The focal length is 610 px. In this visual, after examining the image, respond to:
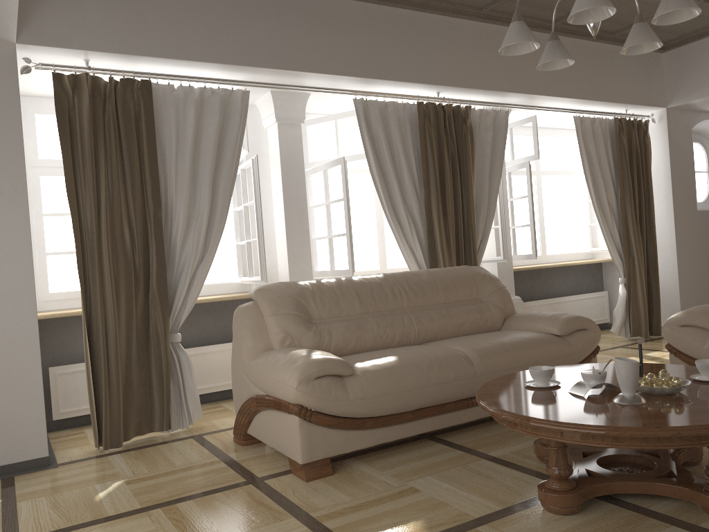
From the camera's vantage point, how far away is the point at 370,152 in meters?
4.63

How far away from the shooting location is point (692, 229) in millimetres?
6393

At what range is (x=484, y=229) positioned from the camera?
524 centimetres

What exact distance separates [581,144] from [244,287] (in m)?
3.43

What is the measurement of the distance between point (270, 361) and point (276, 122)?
2.23m

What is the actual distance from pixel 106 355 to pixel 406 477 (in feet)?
6.31

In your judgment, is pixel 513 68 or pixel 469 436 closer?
pixel 469 436

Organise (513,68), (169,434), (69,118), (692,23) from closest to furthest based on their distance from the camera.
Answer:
(69,118) < (169,434) < (513,68) < (692,23)

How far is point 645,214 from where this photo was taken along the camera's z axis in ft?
20.4

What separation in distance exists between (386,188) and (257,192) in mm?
1002

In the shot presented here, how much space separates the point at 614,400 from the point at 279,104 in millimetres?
3286

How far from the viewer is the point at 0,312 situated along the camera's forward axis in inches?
128

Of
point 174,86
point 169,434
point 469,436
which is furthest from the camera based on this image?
point 174,86

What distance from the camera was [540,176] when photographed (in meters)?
6.73

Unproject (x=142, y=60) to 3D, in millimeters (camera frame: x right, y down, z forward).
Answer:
(-1284, -1246, 3726)

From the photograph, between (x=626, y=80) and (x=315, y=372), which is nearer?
(x=315, y=372)

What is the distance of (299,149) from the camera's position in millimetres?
4741

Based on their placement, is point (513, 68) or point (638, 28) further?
point (513, 68)

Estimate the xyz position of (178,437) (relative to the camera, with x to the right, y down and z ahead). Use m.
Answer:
(-1.07, 1.04, 3.74)

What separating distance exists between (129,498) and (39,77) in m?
2.69

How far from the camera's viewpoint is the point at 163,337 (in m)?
3.76

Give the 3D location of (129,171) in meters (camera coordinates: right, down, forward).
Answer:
(-1.35, -0.57, 3.69)

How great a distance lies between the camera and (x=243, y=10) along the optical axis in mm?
3978
